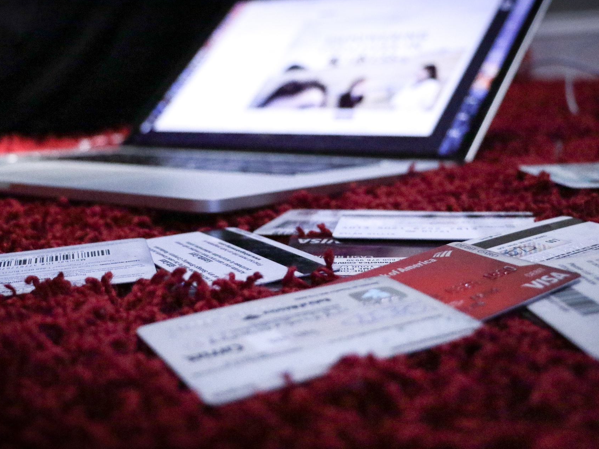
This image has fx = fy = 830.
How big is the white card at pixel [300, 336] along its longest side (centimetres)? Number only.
8.4
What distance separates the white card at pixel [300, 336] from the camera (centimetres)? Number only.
21.9
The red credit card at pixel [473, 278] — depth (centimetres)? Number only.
24.1
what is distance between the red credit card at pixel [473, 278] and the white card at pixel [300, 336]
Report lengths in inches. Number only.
2.3
